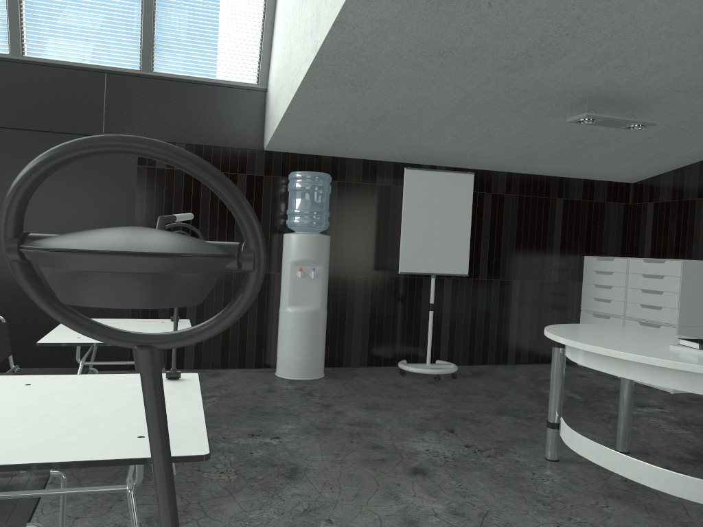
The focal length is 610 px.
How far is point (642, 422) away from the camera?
4.32m

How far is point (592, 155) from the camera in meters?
5.64

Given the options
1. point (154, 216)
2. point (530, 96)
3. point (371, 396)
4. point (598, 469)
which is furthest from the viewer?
point (154, 216)

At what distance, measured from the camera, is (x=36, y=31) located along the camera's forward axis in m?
4.90

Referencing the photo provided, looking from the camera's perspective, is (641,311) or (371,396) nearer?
(371,396)

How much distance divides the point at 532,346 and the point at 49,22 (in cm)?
537

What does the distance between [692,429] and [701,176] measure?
2.72 meters

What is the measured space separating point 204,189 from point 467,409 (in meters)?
2.89

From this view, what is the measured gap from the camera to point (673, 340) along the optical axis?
314 cm

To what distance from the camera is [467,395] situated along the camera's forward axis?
193 inches

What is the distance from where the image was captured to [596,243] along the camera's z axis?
6535mm

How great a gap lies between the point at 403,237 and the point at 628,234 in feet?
9.22

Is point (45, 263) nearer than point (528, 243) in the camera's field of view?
Yes

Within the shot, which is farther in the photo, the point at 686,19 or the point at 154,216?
the point at 154,216

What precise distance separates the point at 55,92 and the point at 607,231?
5.53 m

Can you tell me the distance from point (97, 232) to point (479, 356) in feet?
20.1

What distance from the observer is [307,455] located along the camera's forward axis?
132 inches

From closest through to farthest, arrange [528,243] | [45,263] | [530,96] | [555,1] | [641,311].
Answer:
[45,263] → [555,1] → [530,96] → [641,311] → [528,243]

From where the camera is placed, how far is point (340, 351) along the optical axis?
18.9 feet

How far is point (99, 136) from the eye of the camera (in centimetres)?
32

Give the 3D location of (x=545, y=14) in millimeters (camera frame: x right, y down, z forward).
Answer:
(1024, -1317, 3214)

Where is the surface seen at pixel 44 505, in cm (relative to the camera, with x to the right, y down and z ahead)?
(-131, 103, 259)

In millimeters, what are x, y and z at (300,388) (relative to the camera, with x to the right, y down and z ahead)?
(-411, 1002, 4894)
